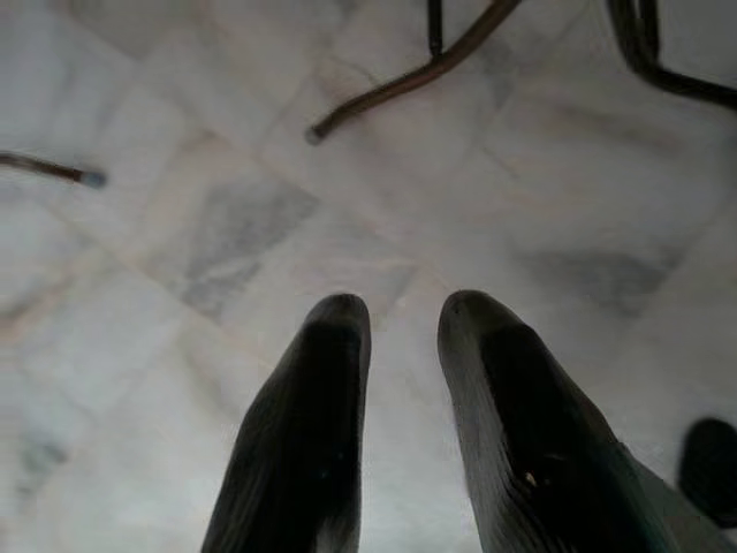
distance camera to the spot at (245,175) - 0.751 meters.
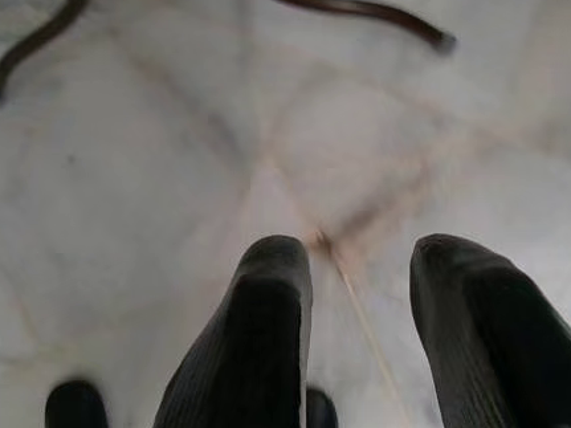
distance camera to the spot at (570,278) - 0.609 meters.
